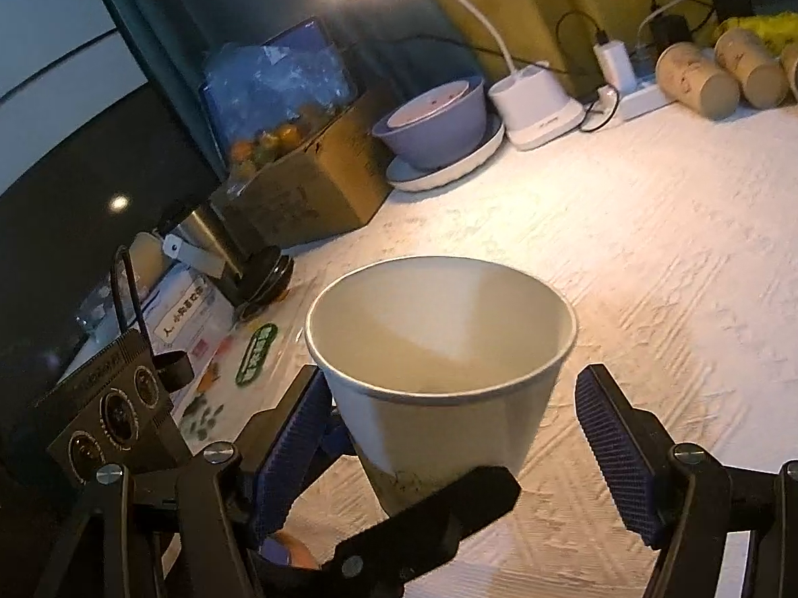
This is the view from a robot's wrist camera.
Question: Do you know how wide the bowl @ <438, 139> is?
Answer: 131 millimeters

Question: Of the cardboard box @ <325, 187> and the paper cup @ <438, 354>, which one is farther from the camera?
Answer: The cardboard box

